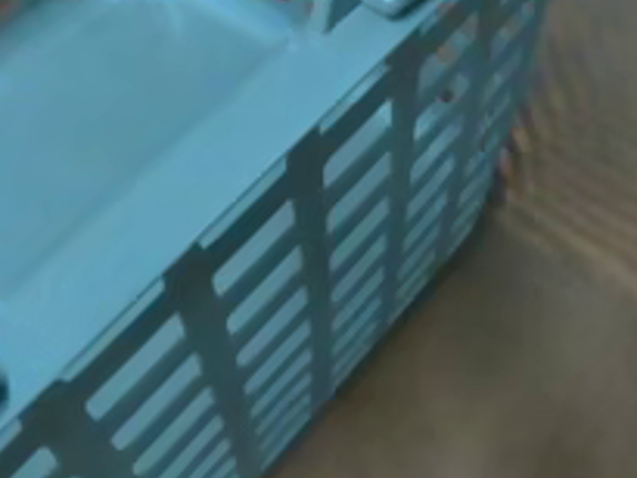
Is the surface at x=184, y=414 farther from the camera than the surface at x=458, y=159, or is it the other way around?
The surface at x=458, y=159.

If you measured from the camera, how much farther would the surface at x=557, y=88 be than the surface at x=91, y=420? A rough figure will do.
293 mm.

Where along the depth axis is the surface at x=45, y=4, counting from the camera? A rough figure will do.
525 mm.

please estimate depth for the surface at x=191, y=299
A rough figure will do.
224 mm.

